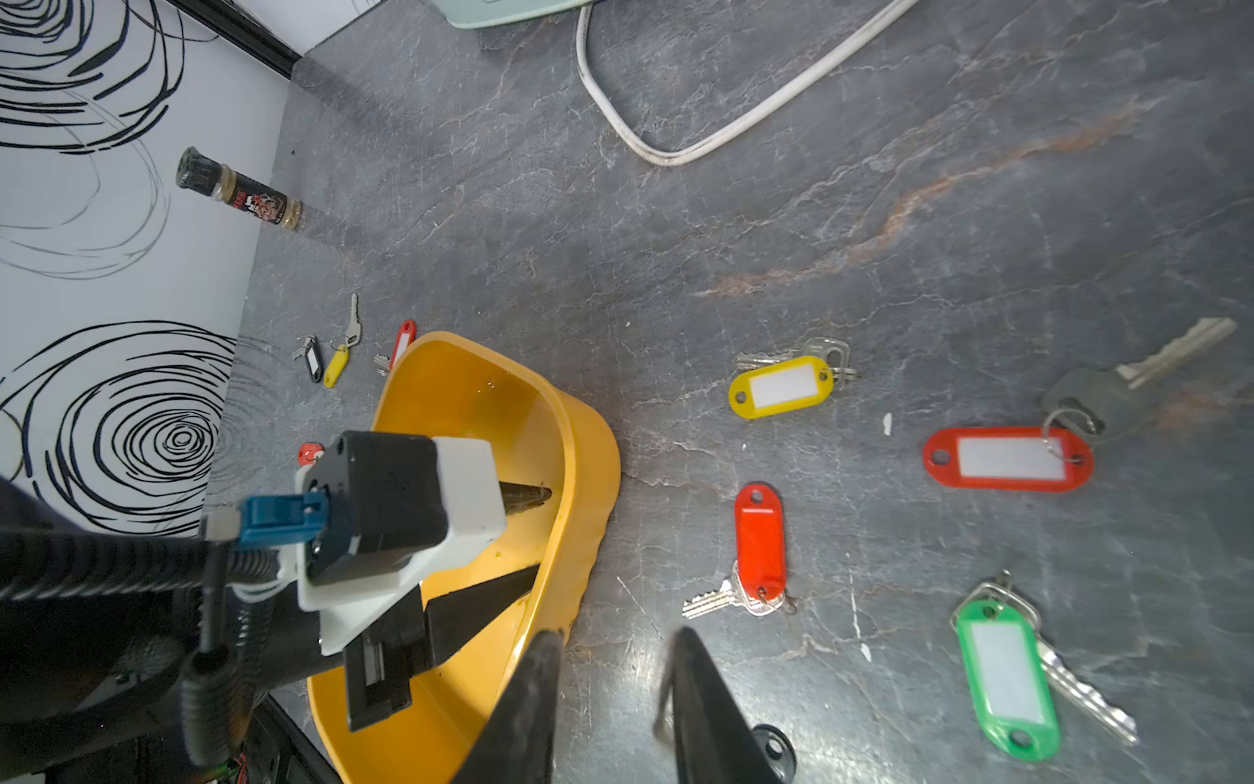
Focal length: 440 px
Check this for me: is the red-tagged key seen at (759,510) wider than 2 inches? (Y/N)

N

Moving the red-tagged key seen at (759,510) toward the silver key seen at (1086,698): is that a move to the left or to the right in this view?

right

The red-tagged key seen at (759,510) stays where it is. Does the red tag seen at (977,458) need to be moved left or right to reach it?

left

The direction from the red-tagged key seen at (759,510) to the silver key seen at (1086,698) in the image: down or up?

down

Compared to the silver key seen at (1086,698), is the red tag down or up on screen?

up

